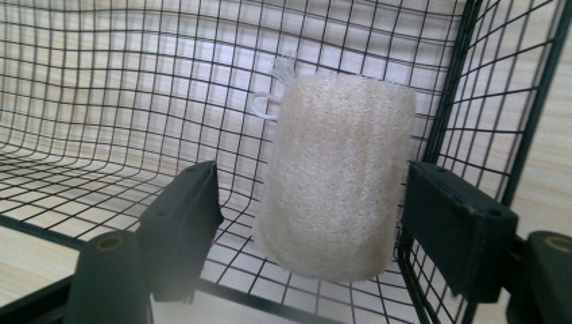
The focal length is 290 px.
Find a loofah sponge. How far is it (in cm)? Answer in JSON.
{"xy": [324, 223], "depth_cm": 11.0}
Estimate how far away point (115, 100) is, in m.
0.201
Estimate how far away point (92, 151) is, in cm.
21.0
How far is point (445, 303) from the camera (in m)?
0.170
